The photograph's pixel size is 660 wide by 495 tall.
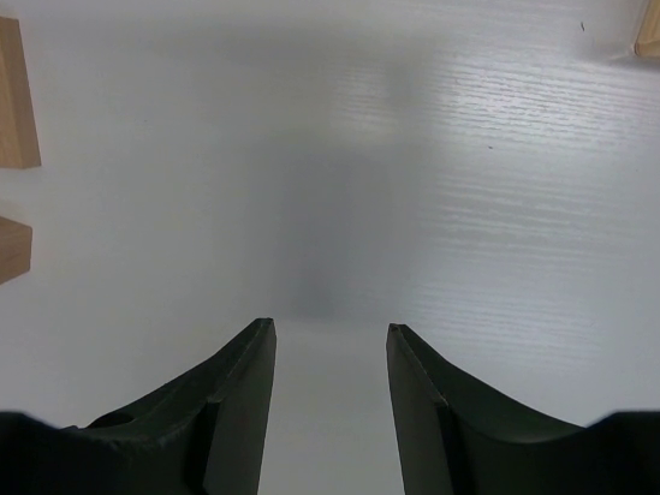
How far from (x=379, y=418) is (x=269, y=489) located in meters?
0.097

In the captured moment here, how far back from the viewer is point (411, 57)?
22.2cm

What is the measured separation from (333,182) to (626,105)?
140 mm

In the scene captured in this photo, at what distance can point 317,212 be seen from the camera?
25.1 centimetres

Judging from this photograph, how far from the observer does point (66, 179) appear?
26.7 cm

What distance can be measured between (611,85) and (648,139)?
0.102 feet

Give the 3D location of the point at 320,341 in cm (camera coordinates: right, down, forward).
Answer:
(-0.6, 5.5, 27.3)

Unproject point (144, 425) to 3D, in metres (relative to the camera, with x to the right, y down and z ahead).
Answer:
(-0.027, 0.026, 0.069)

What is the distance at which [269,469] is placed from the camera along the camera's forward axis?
30.8 cm

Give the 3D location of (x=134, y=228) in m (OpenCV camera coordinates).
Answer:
(-0.111, -0.010, 0.270)

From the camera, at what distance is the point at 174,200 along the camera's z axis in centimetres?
26.1

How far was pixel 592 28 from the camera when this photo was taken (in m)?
0.207

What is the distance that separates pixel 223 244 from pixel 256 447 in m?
0.163

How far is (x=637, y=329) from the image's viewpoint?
0.243 metres

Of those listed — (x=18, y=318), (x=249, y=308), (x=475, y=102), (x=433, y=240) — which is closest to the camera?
(x=475, y=102)

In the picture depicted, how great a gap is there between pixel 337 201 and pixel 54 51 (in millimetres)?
165

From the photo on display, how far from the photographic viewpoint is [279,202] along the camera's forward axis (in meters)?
0.252

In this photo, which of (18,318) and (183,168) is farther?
(18,318)

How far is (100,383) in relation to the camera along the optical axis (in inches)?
12.11

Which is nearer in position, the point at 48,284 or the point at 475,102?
the point at 475,102

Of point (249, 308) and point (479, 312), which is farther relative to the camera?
point (249, 308)

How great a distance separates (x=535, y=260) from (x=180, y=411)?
0.688 feet

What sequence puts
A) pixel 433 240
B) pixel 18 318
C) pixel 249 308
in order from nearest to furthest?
pixel 433 240, pixel 249 308, pixel 18 318
